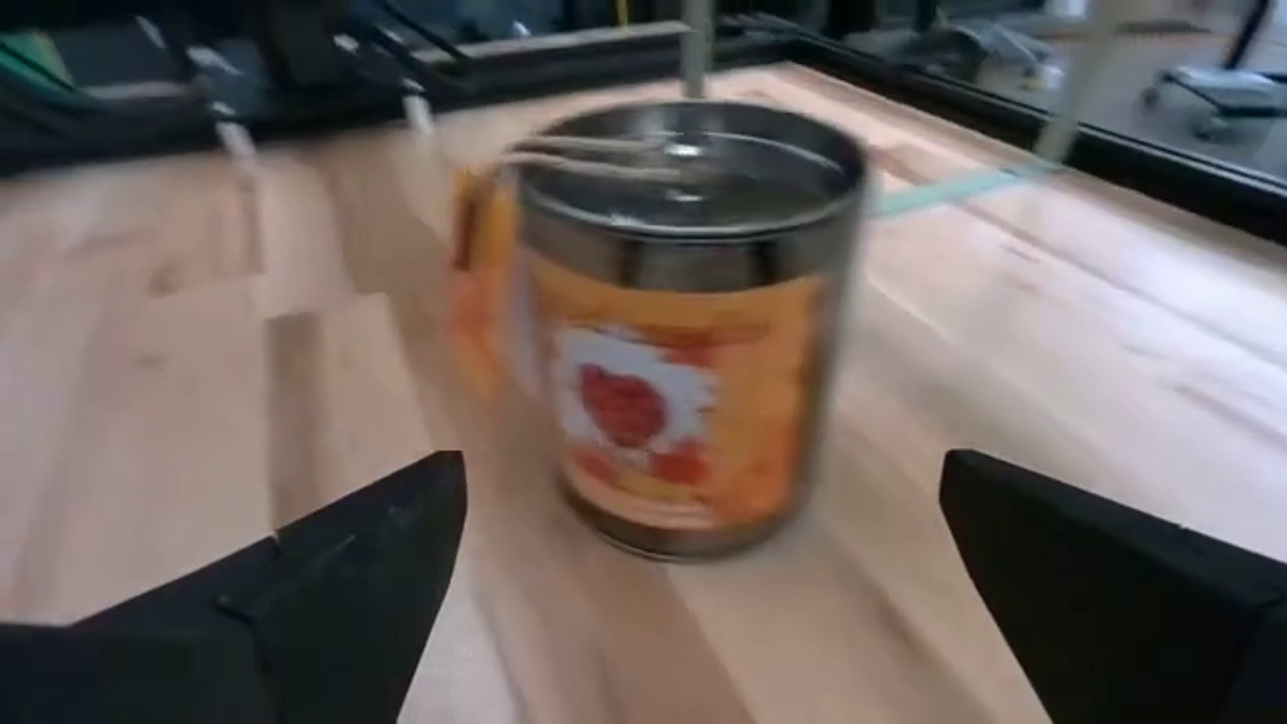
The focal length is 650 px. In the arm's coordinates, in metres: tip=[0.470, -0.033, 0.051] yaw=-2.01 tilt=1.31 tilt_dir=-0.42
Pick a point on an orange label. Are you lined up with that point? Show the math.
Orange label: pixel (676, 369)
Spot straight below the gripper: (719, 659)
Error right in the picture ≈ -0.007 m
Error up in the picture ≈ 0.025 m
Picture right, in the arm's axes = (cos(yaw), sin(yaw)) = (cos(-2.01), sin(-2.01)) = (-0.425, -0.905)
Picture up, in the arm's axes = (-sin(yaw), cos(yaw)) = (0.905, -0.425)
Move = error right * picture right + error up * picture up = -0.007 * (-0.425, -0.905) + 0.025 * (0.905, -0.425) = (0.026, -0.004) m
Goal = tip + move = (0.470, -0.033) + (0.026, -0.004) = (0.496, -0.037) m
Length of the move = sqrt(0.026^2 + (-0.004)^2) = 0.026 m
Lined up (within 0.02 m)? 0.026 >= 0.02, so no
